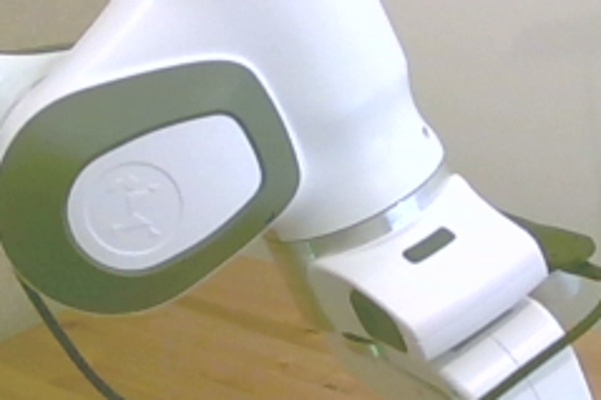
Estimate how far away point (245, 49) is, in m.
0.362
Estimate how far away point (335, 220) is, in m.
0.386
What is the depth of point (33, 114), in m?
0.343
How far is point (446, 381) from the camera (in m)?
0.362
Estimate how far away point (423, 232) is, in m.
0.389
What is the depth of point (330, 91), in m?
0.371
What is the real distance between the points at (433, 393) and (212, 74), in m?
0.168
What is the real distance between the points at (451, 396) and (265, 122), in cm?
14.0
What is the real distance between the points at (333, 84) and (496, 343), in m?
0.114
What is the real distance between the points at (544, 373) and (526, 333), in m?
0.016
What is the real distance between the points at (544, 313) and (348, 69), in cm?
11.9
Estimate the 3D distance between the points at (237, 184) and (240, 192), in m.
0.003
